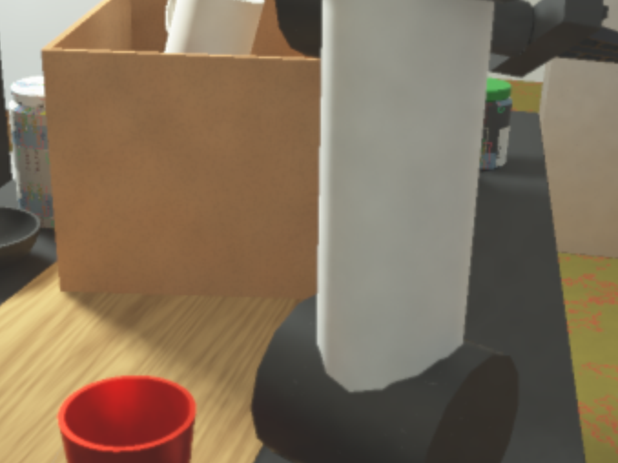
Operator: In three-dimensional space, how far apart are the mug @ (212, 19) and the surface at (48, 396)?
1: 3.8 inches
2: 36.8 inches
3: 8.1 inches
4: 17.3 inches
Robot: 4
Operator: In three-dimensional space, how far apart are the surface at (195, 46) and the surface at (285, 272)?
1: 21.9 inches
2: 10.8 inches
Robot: 2
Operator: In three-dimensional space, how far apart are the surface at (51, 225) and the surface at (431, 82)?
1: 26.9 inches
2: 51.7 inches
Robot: 1
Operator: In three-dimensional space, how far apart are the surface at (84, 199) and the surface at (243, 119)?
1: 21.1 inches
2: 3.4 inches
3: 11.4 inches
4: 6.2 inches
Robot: 4
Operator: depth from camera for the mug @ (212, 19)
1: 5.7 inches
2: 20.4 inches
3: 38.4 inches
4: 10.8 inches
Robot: 3
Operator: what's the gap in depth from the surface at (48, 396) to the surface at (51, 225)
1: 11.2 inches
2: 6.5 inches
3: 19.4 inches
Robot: 1
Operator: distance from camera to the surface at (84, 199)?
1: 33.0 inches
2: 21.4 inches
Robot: 1
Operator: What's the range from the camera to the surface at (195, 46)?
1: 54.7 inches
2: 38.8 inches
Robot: 2
